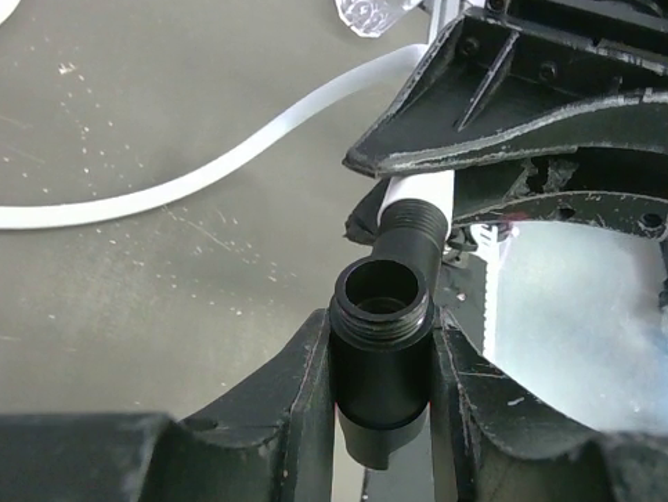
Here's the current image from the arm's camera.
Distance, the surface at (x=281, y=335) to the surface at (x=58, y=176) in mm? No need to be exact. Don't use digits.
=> One hundred ninety-five millimetres.
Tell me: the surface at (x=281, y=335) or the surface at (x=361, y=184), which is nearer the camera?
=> The surface at (x=281, y=335).
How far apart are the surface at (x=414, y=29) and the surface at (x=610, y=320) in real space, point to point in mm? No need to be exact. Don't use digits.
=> Four hundred forty-four millimetres.
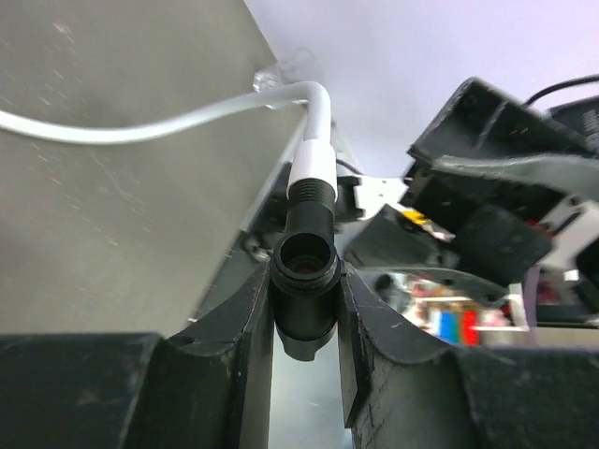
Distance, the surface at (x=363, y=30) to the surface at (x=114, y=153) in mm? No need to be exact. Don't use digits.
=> Four hundred sixty-nine millimetres.
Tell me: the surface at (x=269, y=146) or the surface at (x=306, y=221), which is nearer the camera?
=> The surface at (x=306, y=221).
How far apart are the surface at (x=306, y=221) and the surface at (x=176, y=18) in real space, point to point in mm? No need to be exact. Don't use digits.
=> Four hundred seventy-five millimetres.
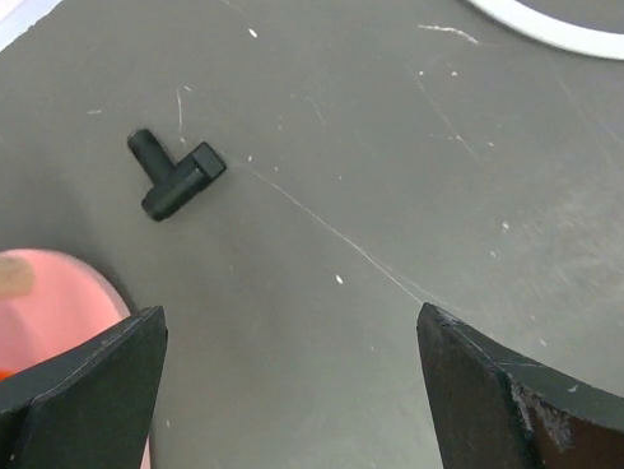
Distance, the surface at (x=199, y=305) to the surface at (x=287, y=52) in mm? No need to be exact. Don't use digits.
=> One hundred eighty-nine millimetres.
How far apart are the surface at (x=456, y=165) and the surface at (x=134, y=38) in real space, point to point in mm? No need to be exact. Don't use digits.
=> Two hundred fifty-three millimetres.
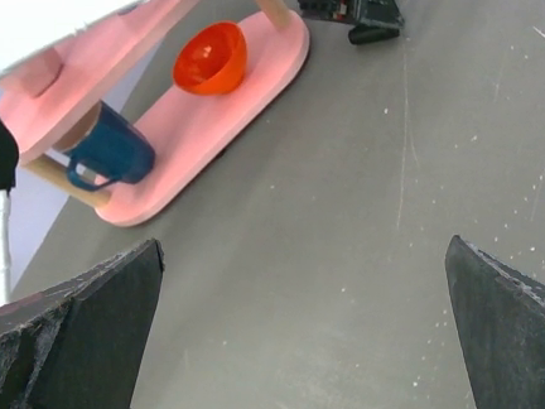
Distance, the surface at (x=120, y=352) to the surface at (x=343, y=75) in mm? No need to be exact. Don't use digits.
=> Five hundred forty-eight millimetres.
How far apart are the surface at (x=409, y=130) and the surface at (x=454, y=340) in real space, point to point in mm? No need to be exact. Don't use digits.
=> Two hundred twenty-eight millimetres.
